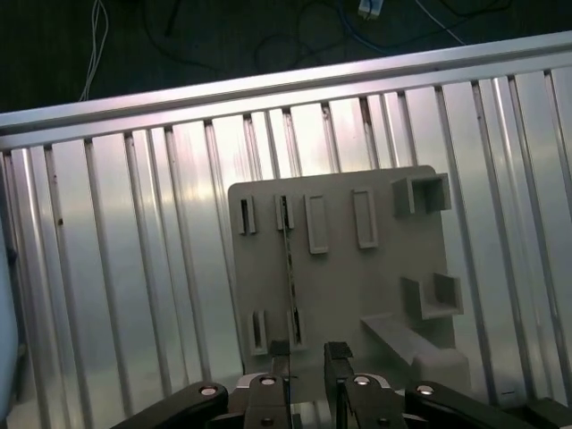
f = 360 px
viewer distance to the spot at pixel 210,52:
46.8 inches
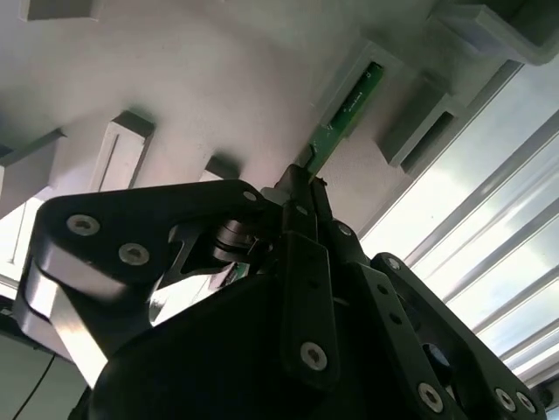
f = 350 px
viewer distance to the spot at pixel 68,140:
6.8 inches
